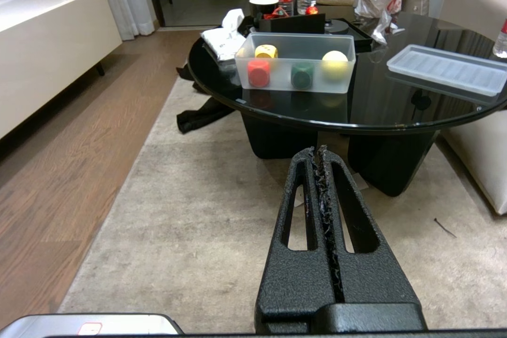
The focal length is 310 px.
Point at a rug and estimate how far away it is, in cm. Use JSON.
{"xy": [174, 263], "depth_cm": 82.8}
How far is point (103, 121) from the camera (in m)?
1.39
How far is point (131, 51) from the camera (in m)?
2.06
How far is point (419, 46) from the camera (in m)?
0.85
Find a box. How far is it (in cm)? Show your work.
Location: (297, 72)
Opposite edges: (235, 60), (354, 64)
Span in the image = sqrt((354 - 235)**2 + (64 - 60)**2) = 119 px
Physical span ~ 24.8 cm
Distance = focal length * physical span / span in the image = 310 * 24.8 / 119 = 64.6 cm
